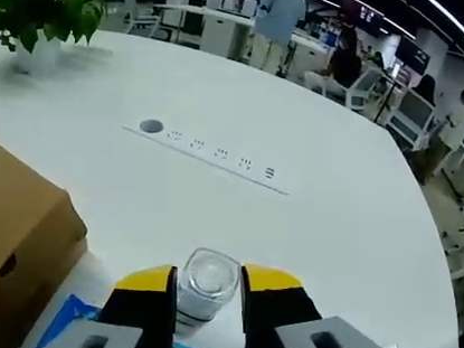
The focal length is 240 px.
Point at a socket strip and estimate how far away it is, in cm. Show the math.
Position in the image: (218, 156)
Endpoints: (144, 123), (285, 181)
Size in the image = √((285 - 144)² + (181 - 123)²) = 152 px
Physical size ≈ 25.7 cm
Distance from the camera = focal length × physical size / size in the image = 240 × 25.7 / 152 = 40.6 cm
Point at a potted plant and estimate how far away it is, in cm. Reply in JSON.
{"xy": [34, 13], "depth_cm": 35.1}
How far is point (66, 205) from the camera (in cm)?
15.1
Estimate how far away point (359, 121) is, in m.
0.700
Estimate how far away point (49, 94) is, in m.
0.415
